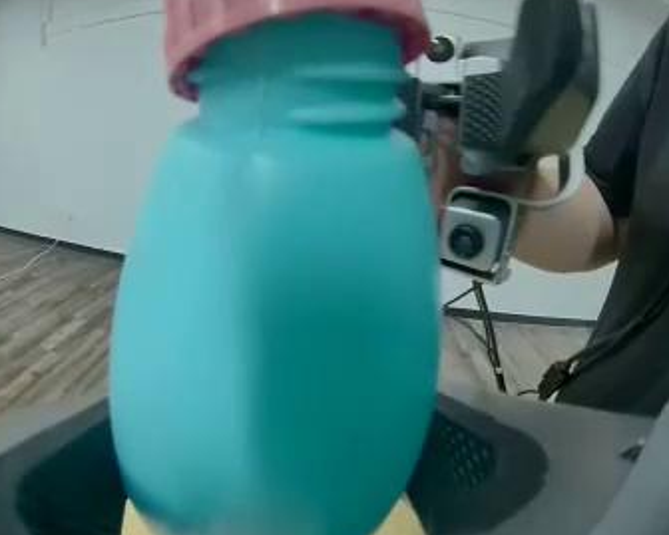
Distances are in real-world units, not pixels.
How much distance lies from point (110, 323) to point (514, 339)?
10.081 feet

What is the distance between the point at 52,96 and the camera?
1743 mm

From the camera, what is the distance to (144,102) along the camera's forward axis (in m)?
1.866

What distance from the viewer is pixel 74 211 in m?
2.229

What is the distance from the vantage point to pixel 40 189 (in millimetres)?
2114

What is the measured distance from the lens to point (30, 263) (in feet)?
6.420

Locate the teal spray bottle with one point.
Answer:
(273, 327)

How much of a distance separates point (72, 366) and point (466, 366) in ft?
8.008

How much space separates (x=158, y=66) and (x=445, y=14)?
7.287ft

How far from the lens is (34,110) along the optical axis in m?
1.774

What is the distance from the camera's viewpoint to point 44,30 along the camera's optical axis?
145.5cm

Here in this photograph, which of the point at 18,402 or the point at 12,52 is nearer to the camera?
the point at 18,402

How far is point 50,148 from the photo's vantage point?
194.5cm

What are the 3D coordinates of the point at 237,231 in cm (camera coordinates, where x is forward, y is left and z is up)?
(8.8, 2.9, 1.1)

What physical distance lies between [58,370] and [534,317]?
3633 millimetres

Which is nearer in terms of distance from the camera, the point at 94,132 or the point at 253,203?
the point at 253,203

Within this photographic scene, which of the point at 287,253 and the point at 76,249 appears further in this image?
the point at 76,249

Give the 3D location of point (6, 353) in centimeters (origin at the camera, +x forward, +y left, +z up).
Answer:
(110.7, 187.1, -60.2)
